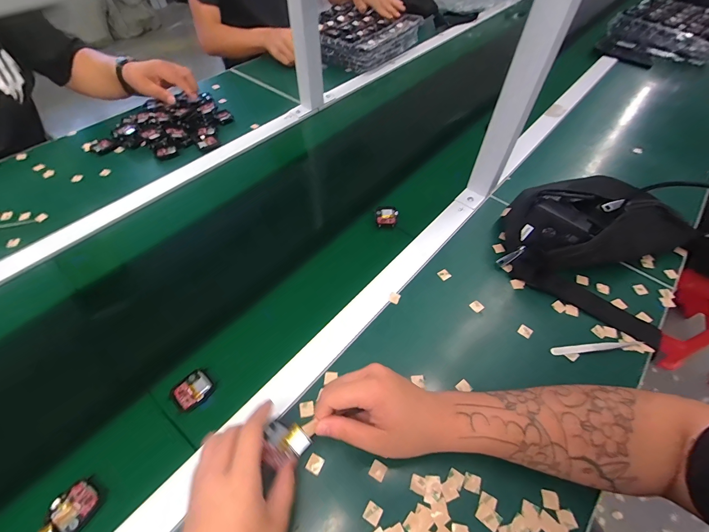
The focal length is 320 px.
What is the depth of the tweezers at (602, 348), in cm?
42.8
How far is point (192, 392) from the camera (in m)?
0.374
